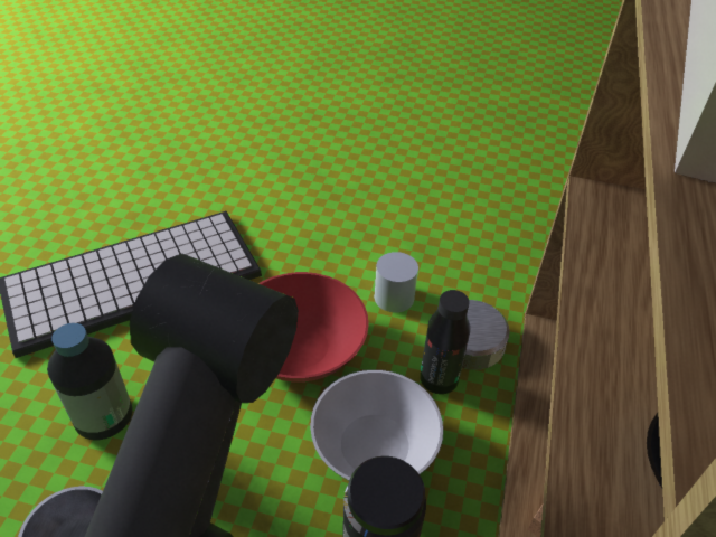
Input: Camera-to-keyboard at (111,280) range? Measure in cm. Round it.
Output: 85 cm
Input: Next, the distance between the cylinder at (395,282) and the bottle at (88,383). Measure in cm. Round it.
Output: 35 cm
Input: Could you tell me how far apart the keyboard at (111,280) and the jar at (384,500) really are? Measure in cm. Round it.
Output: 48 cm
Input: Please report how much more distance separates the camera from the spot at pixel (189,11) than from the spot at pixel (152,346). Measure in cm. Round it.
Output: 95 cm
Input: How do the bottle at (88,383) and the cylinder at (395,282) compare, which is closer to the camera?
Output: The bottle
